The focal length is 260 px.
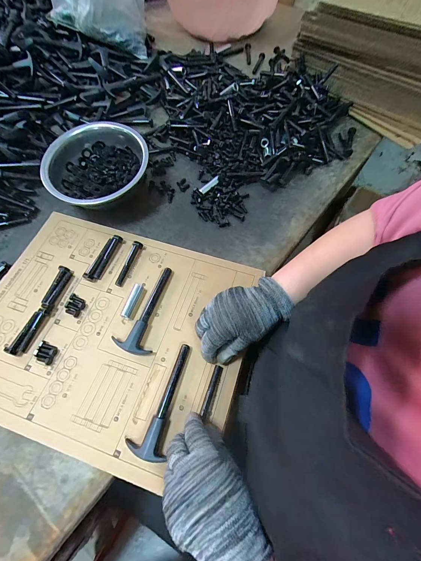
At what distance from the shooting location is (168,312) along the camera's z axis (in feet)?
1.245

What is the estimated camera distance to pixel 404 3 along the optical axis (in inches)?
21.13

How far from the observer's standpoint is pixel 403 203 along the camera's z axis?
10.92 inches

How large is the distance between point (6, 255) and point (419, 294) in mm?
550

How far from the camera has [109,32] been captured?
2.031 feet

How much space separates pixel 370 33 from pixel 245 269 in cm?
49.2

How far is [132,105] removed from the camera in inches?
22.89

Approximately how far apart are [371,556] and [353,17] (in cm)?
69.7

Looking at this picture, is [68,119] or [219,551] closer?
[219,551]

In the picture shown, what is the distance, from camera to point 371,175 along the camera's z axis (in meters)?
1.053

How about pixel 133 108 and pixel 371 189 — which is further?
pixel 371 189

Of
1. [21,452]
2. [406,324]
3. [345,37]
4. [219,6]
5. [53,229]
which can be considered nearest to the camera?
[406,324]

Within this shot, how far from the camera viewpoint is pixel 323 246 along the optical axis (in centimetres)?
34.0

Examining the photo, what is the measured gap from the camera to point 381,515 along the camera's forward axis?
0.127m

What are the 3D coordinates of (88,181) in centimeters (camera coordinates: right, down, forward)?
(-22.7, -18.5, 48.7)

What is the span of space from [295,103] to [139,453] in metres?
0.628

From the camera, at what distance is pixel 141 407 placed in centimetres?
32.4

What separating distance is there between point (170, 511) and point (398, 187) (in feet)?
4.293

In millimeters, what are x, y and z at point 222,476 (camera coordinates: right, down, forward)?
(11, 170, 232)

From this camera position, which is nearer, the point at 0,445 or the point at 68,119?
the point at 0,445

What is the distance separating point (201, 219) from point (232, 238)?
66 mm

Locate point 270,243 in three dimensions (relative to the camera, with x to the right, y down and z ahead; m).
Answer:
(0.102, -0.063, 0.443)

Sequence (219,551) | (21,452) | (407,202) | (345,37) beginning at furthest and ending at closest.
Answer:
(345,37) > (21,452) > (407,202) > (219,551)
